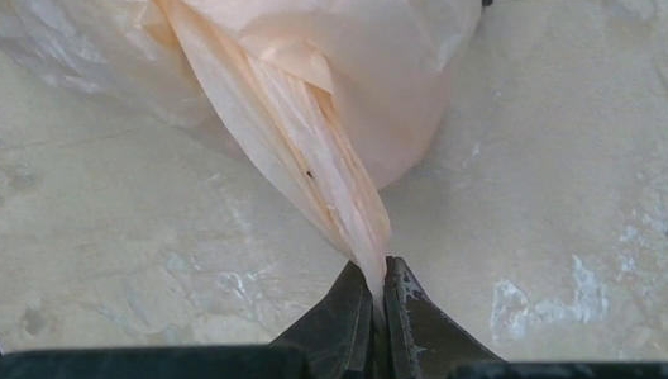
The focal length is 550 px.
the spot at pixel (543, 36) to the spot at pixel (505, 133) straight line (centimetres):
4.9
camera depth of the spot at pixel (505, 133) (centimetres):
25.5
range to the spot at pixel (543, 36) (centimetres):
24.8
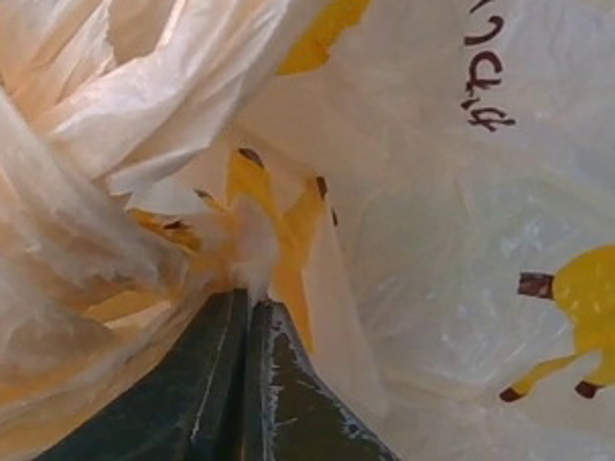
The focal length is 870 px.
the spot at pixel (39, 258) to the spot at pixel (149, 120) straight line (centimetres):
2.1
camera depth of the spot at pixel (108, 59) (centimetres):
8.9
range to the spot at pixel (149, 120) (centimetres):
8.8
